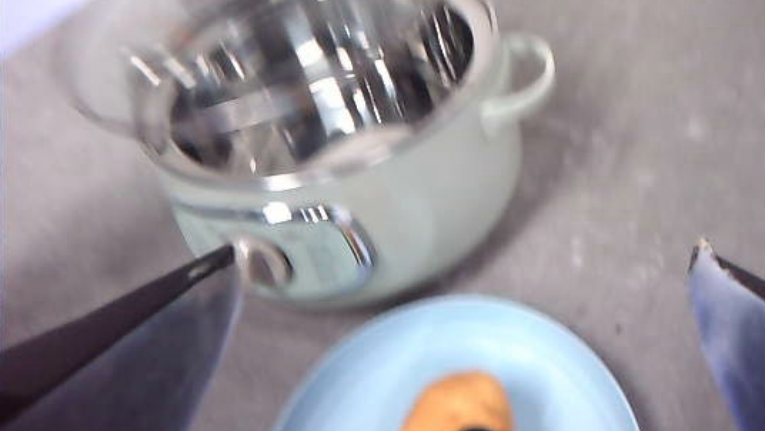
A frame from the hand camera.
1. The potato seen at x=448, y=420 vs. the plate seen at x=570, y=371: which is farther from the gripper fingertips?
plate
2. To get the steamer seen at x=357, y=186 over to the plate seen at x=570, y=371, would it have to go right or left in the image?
right
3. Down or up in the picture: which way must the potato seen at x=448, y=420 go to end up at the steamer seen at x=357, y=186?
up
